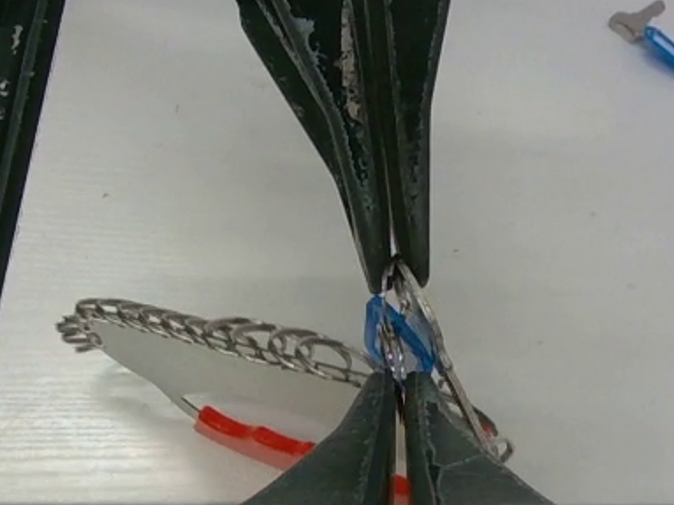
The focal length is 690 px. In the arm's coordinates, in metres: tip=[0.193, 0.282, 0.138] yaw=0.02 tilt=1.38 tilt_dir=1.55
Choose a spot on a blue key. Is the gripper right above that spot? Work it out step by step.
Blue key: at (389, 336)
Spot straight below the gripper: (324, 503)
Offset right in the picture ≈ -0.004 m
Offset up in the picture ≈ 0.007 m
Picture right, in the arm's axes = (cos(yaw), sin(yaw)) = (cos(0.02), sin(0.02)) = (1.000, 0.020)
Picture up, in the arm's axes = (-sin(yaw), cos(yaw)) = (-0.020, 1.000)
Move = offset right * picture right + offset up * picture up = -0.004 * (1.000, 0.020) + 0.007 * (-0.020, 1.000) = (-0.004, 0.007) m
Target = tip + move = (0.193, 0.282) + (-0.004, 0.007) = (0.189, 0.289) m
Length of the move = sqrt((-0.004)^2 + 0.007^2) = 0.008 m
Lined up (within 0.02 m)? 0.008 < 0.02, so yes
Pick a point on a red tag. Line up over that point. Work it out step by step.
Red tag: at (252, 433)
Spot straight below the gripper: (324, 503)
Offset right in the picture ≈ -0.030 m
Offset up in the picture ≈ 0.022 m
Picture right, in the arm's axes = (cos(yaw), sin(yaw)) = (cos(0.02), sin(0.02)) = (1.000, 0.020)
Picture up, in the arm's axes = (-sin(yaw), cos(yaw)) = (-0.020, 1.000)
Move = offset right * picture right + offset up * picture up = -0.030 * (1.000, 0.020) + 0.022 * (-0.020, 1.000) = (-0.030, 0.021) m
Target = tip + move = (0.193, 0.282) + (-0.030, 0.021) = (0.163, 0.303) m
Length of the move = sqrt((-0.030)^2 + 0.021^2) = 0.037 m
Lined up before the move (within 0.02 m)? 0.037 >= 0.02, so no
